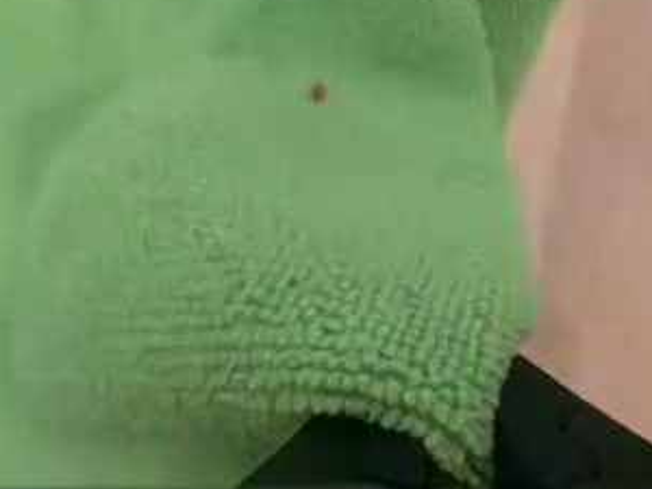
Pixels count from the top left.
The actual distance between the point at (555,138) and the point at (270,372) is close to 0.27 m.
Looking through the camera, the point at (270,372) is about 0.08 m away.
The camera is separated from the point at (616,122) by 0.33 m.
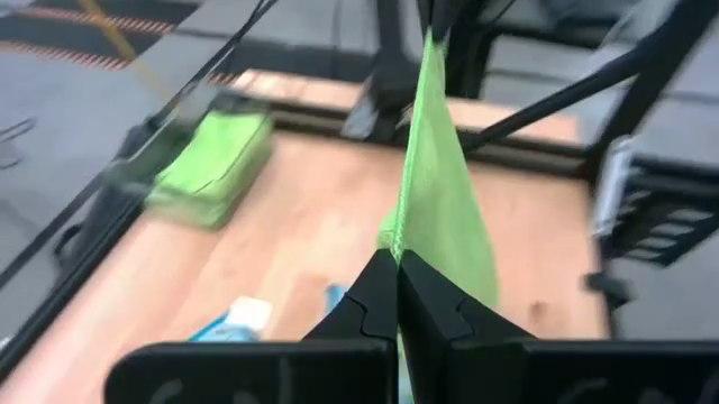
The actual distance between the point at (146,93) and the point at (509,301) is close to 2.55 m.
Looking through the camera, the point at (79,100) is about 2.28 m away.
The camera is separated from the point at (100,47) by 2.67 m.
